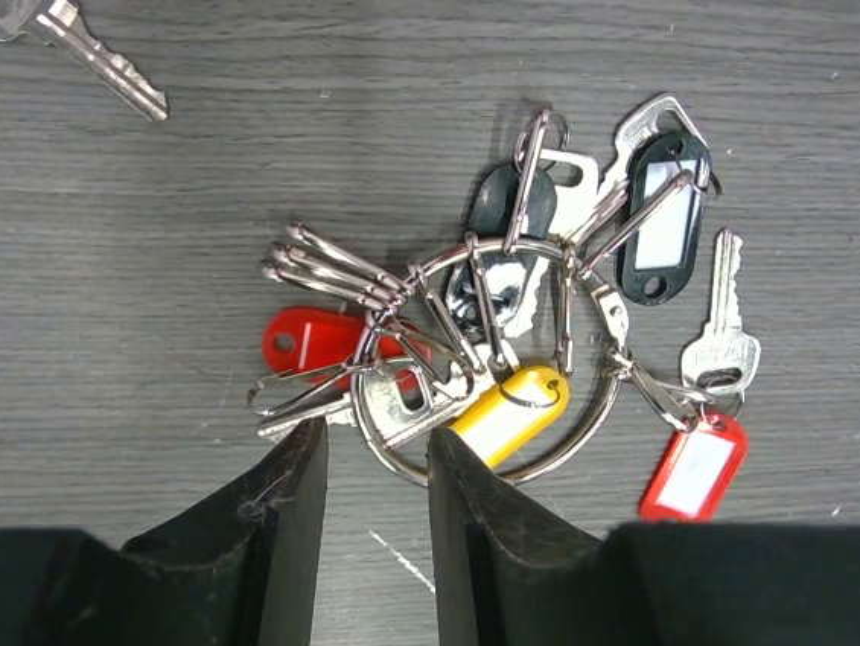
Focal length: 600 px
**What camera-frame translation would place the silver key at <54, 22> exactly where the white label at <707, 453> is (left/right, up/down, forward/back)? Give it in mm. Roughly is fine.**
181 right, then 106 down, then 62 forward

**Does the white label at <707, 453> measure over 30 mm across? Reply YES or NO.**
NO.

